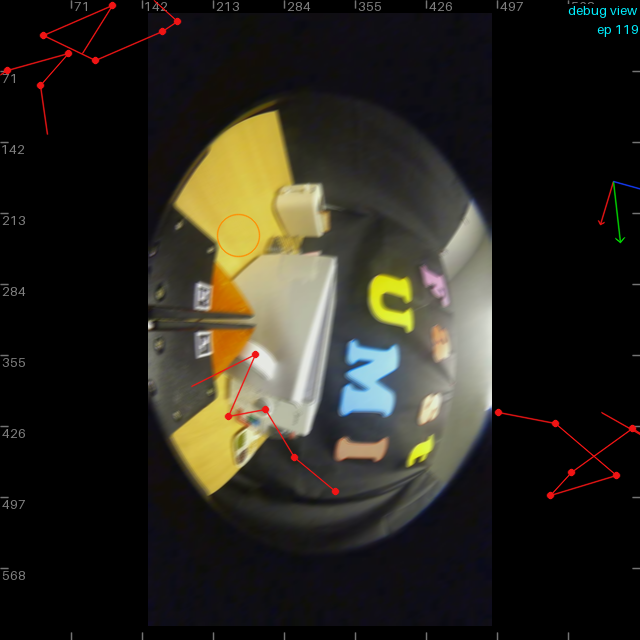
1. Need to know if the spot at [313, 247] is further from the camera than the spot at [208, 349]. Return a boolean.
true
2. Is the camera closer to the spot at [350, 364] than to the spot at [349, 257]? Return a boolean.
true
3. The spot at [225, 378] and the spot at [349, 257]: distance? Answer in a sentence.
Going straight from the spot at [225, 378] to the spot at [349, 257] covers 77.9 centimeters.
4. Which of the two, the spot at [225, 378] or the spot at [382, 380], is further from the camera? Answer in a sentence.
Of the spot at [225, 378] and the spot at [382, 380], the more remote from the camera is the spot at [382, 380].
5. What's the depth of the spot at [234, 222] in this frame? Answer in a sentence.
The z-distance from the camera to the spot at [234, 222] is 24.9 centimeters.
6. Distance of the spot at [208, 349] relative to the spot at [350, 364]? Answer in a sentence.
The distance from the spot at [350, 364] to the spot at [208, 349] is 62.2 centimeters.
